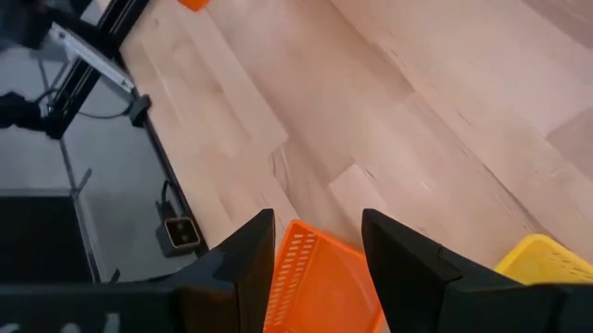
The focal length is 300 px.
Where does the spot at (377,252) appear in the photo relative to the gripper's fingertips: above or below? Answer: below
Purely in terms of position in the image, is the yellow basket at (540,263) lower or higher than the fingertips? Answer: lower
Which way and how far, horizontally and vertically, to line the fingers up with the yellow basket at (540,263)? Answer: right 0.186 metres and down 0.098 metres
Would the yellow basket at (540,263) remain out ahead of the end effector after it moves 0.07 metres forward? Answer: yep
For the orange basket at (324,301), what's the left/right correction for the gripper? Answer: right 0.024 metres
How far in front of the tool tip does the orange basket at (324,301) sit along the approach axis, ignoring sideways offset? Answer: around 0.164 metres
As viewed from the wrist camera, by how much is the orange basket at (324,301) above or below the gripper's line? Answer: down 0.199 metres
